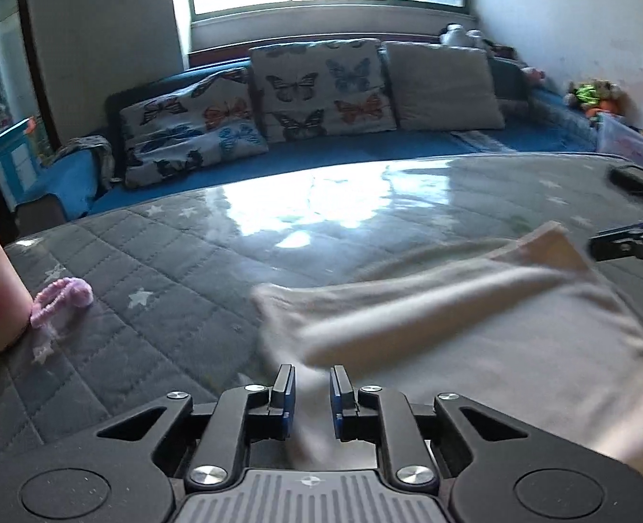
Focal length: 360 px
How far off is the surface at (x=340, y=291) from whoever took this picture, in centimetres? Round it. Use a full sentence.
The distance from the camera to the surface at (x=340, y=291) is 25 cm.
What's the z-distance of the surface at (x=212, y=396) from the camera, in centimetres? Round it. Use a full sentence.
The estimated depth of the surface at (x=212, y=396) from the camera is 19 cm.
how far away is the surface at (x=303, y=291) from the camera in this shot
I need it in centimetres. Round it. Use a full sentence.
Relative to the camera, the surface at (x=303, y=291) sits at a depth of 25 cm.
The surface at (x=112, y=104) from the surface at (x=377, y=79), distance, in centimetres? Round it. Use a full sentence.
The distance from the surface at (x=112, y=104) to the surface at (x=377, y=79) is 126 cm.
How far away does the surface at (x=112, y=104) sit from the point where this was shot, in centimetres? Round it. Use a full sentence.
Seen from the camera, the surface at (x=112, y=104) lies at a depth of 137 cm.
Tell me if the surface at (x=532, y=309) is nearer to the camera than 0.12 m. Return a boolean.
False
